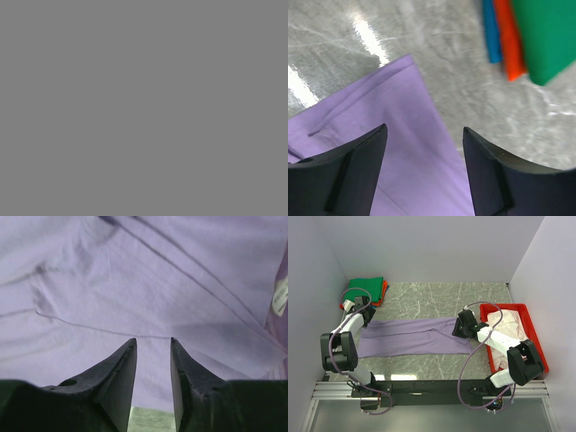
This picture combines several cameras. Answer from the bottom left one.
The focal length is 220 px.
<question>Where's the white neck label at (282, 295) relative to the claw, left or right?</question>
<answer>It's right for the white neck label at (282, 295).</answer>
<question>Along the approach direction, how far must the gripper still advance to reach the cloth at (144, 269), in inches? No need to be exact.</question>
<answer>Still 3 inches.</answer>
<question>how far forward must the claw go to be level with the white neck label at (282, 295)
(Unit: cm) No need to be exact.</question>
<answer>3 centimetres or so.</answer>
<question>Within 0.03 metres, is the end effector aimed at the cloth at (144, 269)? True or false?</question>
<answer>true</answer>
